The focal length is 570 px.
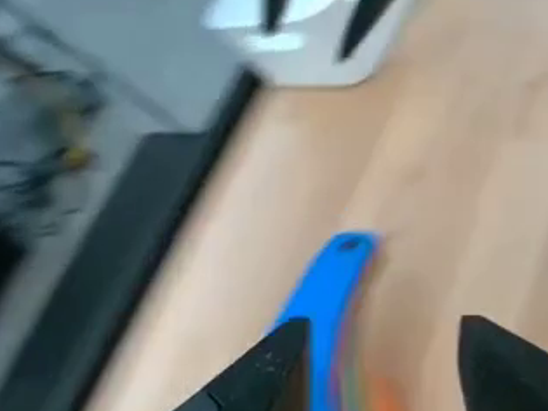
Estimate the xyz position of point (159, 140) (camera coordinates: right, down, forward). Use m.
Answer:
(-0.450, -0.256, 2.345)

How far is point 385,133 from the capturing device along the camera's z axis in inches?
16.65

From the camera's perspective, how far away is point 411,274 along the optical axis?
344mm

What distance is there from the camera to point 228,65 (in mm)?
2356

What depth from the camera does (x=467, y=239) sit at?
33.4 centimetres

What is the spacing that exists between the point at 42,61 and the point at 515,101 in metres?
3.344

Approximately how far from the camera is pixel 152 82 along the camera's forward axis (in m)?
2.661

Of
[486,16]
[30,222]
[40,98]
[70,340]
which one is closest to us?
[486,16]

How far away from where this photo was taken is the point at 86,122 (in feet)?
9.232

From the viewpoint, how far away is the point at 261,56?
49.4 centimetres

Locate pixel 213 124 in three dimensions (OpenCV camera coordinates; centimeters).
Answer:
(-5.3, -7.2, 52.7)

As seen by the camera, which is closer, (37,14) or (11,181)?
(11,181)

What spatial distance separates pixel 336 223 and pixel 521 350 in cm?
32.0

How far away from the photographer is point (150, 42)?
2.903 meters

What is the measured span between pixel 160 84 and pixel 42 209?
2.480 ft

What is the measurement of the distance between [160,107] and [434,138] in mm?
2213

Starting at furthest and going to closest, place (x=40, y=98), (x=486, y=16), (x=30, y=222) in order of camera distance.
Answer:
(x=40, y=98), (x=30, y=222), (x=486, y=16)

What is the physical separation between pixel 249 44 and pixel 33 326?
76.53 inches

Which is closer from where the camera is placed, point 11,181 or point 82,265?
point 82,265

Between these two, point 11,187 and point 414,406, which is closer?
point 414,406

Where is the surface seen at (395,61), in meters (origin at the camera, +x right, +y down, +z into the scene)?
(0.100, -0.116, 0.460)

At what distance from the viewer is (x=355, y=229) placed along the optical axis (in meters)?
0.388

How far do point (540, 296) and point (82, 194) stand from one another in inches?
93.49
